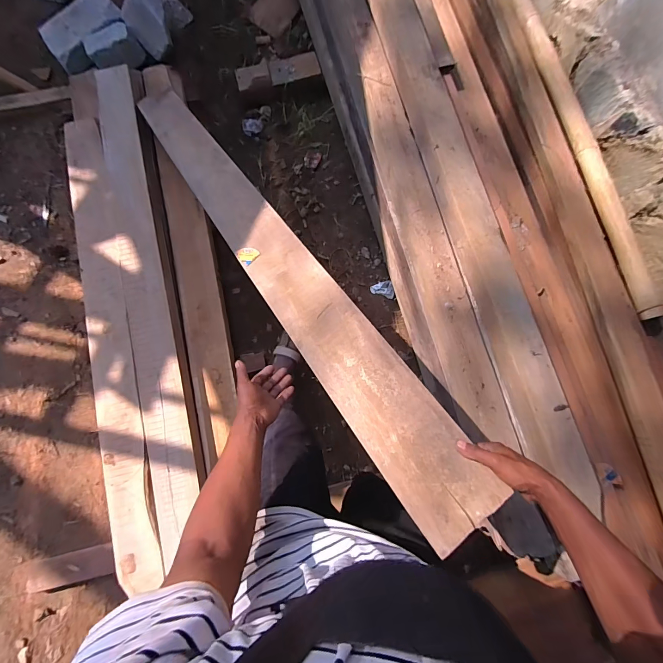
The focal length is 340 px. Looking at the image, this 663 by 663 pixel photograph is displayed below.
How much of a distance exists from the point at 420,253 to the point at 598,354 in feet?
1.931

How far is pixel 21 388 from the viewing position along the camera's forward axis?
128.0cm

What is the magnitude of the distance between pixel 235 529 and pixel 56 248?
4.904ft

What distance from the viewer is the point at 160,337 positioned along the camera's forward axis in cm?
114.9

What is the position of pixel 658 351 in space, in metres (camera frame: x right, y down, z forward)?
(0.884, 0.054, 0.920)

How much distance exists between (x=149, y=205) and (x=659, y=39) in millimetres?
1539

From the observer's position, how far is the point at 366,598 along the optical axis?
25.1 cm

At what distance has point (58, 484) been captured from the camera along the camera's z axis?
122.2 cm

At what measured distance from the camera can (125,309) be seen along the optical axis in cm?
116.5

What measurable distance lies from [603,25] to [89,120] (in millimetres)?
1715

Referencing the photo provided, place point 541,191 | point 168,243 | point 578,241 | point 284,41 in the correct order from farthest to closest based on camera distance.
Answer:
point 284,41
point 168,243
point 541,191
point 578,241

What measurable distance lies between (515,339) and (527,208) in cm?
49.3

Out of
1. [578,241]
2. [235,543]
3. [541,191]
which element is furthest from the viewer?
[541,191]

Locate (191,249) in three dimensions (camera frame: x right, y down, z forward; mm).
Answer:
(-523, -304, 1269)

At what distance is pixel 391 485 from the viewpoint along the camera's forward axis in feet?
1.836

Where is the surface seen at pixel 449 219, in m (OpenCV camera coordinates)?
(0.355, -0.337, 1.026)

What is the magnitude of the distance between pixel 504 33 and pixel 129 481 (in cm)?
182.4

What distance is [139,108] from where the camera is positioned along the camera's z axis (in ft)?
4.137

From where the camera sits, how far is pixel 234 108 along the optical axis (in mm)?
1469

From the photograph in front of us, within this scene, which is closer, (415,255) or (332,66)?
(415,255)

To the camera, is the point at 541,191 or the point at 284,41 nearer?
the point at 541,191

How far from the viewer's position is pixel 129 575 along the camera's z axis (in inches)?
40.34

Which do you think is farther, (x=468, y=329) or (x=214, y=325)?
(x=214, y=325)
